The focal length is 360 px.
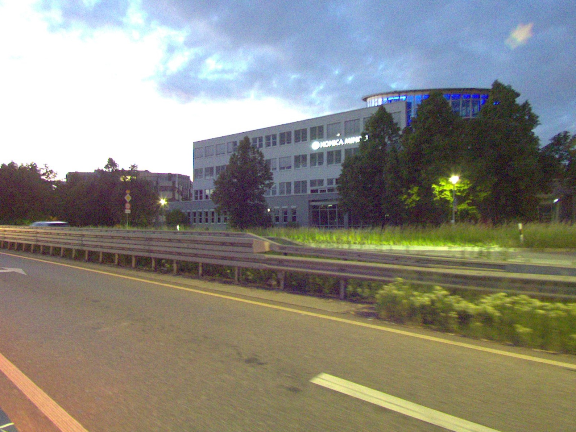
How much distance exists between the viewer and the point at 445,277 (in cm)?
559

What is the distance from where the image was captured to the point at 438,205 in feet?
86.7

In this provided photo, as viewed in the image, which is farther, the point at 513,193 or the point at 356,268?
the point at 513,193

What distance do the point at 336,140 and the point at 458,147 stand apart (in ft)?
75.9

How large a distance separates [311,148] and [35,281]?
148 ft

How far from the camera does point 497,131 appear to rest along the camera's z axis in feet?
92.0

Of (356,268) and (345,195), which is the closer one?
(356,268)

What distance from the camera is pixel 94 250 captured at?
37.8ft

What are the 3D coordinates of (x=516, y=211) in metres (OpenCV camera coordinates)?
(18.16, -0.39, 30.17)

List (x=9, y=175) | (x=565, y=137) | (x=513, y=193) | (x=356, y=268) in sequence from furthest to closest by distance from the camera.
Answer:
(x=9, y=175) → (x=513, y=193) → (x=565, y=137) → (x=356, y=268)

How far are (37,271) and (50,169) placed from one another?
6472 cm

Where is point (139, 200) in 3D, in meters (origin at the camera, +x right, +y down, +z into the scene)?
(-20.09, -2.07, 47.69)

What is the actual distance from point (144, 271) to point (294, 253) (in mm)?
5391

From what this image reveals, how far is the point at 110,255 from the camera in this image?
40.8 ft

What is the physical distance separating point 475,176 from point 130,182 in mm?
42720

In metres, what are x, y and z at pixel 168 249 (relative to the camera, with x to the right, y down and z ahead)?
(-3.12, 0.86, 9.24)

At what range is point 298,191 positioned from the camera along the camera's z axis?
52288 millimetres

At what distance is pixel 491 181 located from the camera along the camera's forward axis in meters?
26.6

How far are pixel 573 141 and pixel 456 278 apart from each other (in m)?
30.9

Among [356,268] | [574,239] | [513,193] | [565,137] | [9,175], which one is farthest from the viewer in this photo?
[9,175]

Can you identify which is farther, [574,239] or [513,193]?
[513,193]

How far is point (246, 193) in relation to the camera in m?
39.5

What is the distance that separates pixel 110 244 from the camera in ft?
40.1
